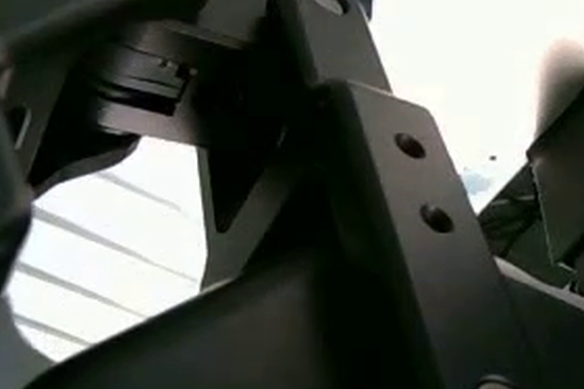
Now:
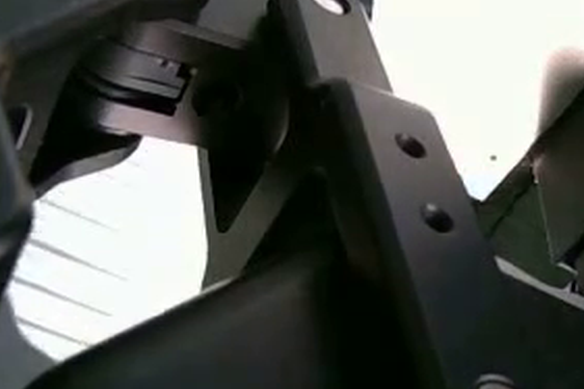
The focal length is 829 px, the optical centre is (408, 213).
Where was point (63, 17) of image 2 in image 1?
on the gripper
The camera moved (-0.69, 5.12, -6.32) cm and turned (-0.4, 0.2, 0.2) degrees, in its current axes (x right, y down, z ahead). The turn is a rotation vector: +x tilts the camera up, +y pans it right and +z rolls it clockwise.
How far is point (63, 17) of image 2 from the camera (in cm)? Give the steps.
Same point in image 1: it moves with the camera, so can't triangulate
Depth by eye ≈ 8.6 cm
